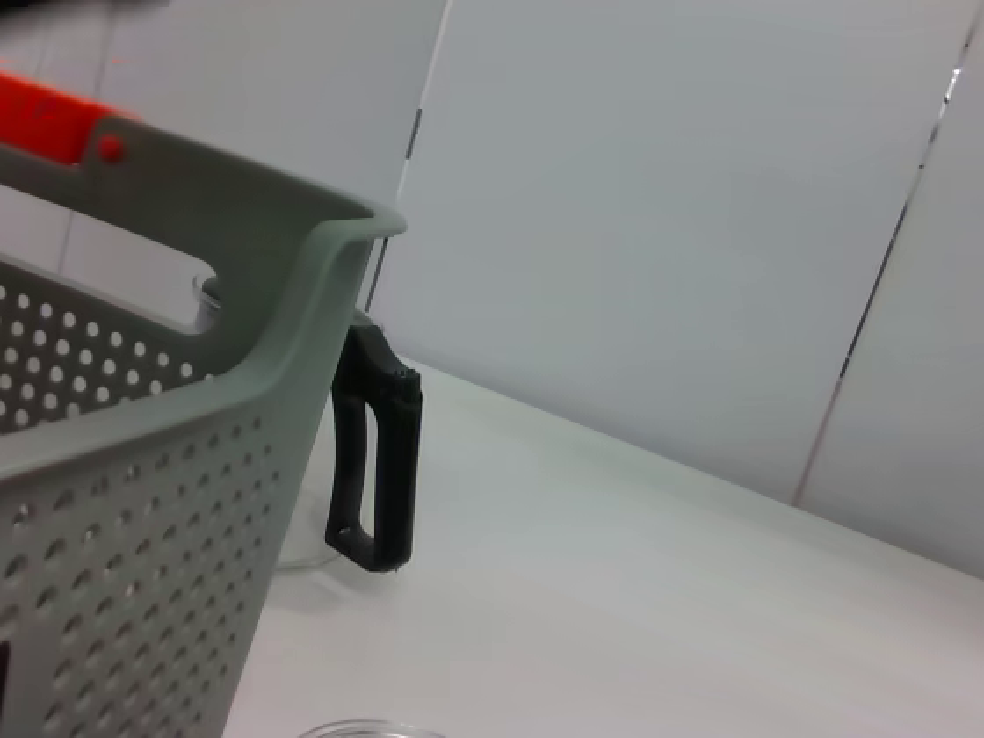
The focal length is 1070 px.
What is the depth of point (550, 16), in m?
0.876
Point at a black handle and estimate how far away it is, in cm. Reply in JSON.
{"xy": [371, 378], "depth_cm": 47.1}
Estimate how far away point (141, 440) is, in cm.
20.6
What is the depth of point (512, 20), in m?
0.885
